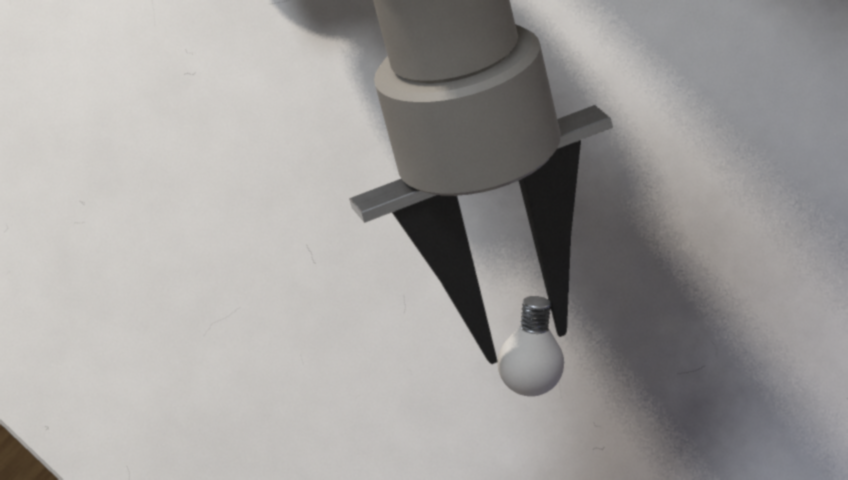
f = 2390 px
The bulb seen at (531, 352) is at a depth of 4 feet.
Measured from the camera, the point at (510, 55) is 3 feet away.
Looking through the camera, the point at (228, 438) is about 4 feet away.
Looking through the camera, the point at (583, 153) is about 5 feet away.
The camera is separated from the point at (5, 75) by 5 feet.
The distance from the camera to the point at (468, 205) is 5 feet.
